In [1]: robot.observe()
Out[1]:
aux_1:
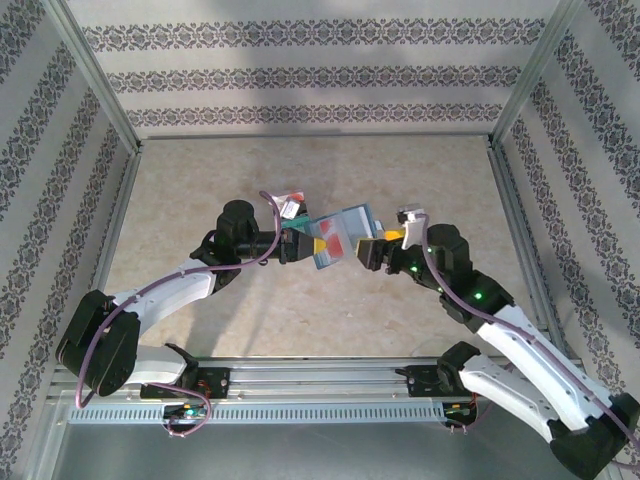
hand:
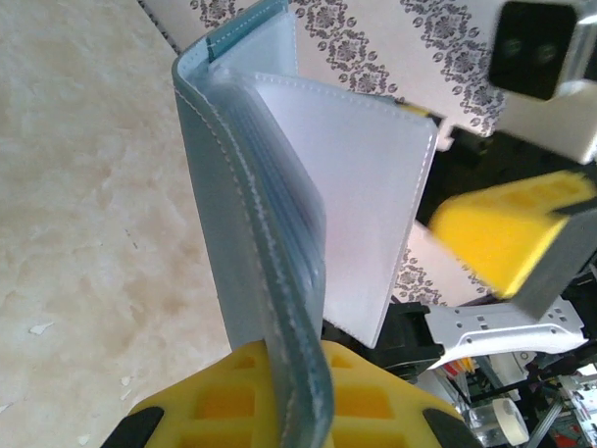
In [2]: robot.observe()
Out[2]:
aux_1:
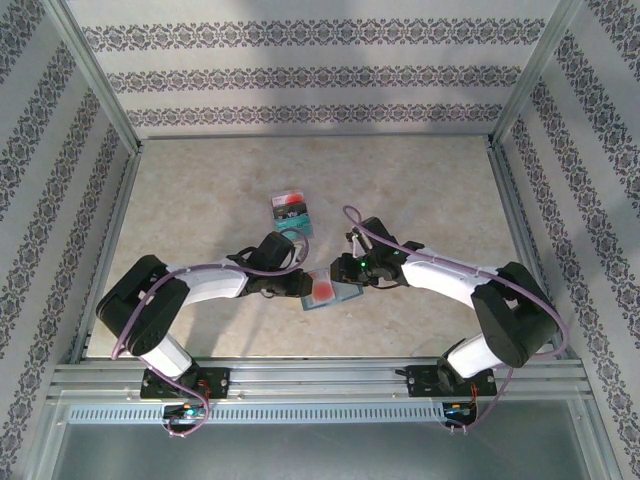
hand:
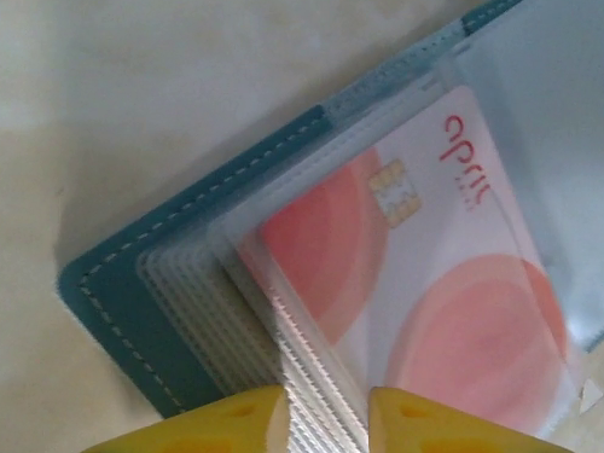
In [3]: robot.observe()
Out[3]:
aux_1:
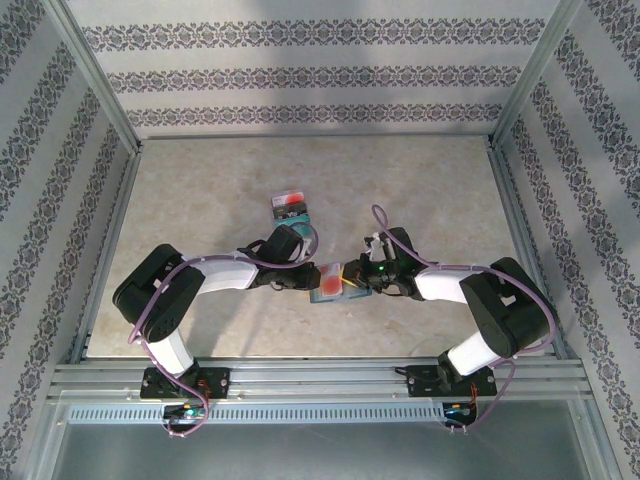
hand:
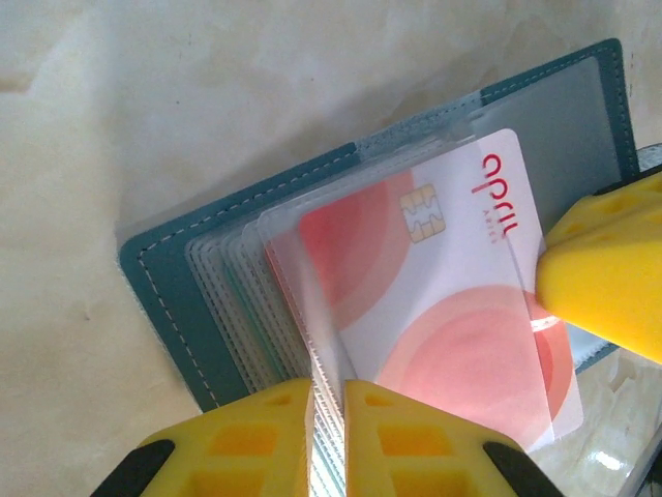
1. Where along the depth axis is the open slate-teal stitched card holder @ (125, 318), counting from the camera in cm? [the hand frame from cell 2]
I'd say 8.3 centimetres.
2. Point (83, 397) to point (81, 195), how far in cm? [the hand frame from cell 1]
16.7 centimetres or so.
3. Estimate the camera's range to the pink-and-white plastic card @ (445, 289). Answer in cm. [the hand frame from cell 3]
The pink-and-white plastic card @ (445, 289) sits about 9.6 centimetres away.
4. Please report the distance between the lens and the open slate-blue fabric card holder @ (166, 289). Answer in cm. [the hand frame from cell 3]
The depth is 8.1 centimetres.
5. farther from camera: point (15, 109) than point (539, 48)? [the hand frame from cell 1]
yes
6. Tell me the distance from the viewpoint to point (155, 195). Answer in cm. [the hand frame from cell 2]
It's 8.5 centimetres away.
